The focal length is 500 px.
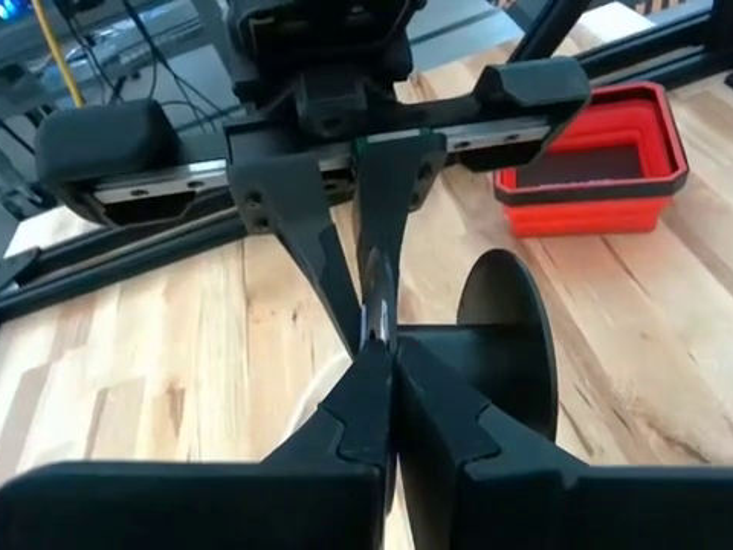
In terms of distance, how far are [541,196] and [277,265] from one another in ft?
0.667

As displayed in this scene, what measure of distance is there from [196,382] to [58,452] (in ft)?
0.352

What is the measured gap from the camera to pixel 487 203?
1.237ft

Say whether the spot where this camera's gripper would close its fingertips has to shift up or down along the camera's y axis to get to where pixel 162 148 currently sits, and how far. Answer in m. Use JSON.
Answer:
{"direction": "up", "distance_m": 0.062}

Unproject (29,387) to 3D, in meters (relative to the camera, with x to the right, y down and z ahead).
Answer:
(-0.269, 0.090, 0.381)

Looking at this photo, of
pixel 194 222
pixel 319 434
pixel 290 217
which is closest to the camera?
pixel 319 434

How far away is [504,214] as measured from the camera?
0.366 metres

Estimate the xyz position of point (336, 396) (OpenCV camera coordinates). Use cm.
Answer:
(-0.5, 1.9, 7.6)

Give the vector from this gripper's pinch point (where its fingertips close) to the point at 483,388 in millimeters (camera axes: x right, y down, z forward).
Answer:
(22, 8, 12)

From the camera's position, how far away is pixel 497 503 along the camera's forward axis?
0.167 ft

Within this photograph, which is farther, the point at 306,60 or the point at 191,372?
the point at 191,372

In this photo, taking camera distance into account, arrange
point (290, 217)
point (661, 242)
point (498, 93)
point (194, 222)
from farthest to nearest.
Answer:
point (194, 222)
point (661, 242)
point (498, 93)
point (290, 217)

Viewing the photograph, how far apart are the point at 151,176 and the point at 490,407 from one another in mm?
139

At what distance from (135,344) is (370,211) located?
0.299 metres

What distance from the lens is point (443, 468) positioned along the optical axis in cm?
6.7

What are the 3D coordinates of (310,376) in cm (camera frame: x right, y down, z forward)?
(-3.7, 6.6, 32.1)

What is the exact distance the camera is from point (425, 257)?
36.0cm

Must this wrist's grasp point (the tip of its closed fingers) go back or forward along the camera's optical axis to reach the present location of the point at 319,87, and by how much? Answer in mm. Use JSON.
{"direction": "forward", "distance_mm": 52}

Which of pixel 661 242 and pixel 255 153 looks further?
pixel 661 242

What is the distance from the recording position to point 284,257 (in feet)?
1.311

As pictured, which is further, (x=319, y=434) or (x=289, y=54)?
(x=289, y=54)

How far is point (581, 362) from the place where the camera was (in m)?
0.281

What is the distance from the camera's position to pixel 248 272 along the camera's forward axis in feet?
1.312

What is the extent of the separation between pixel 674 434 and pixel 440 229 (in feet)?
0.642

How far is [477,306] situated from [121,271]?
15.15 inches

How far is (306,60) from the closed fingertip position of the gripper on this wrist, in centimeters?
11.0

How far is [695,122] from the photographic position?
37.3cm
